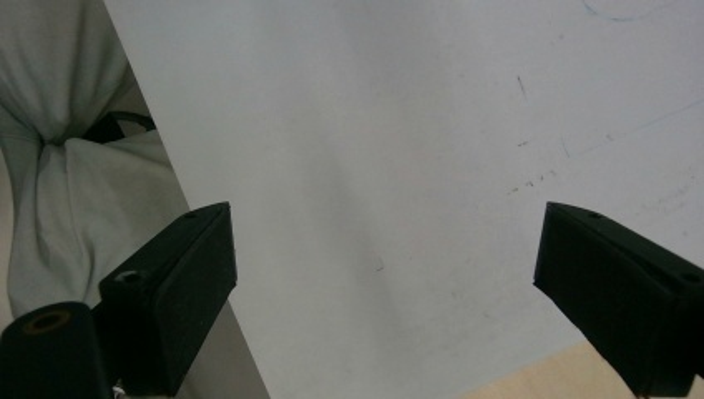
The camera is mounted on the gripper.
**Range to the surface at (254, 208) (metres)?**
0.236m

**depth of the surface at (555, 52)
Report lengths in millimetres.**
247mm

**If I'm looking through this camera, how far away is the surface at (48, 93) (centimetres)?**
37.6cm

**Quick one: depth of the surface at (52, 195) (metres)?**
0.336m

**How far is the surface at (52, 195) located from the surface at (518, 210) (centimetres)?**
40.6cm

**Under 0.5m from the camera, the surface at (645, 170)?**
yes

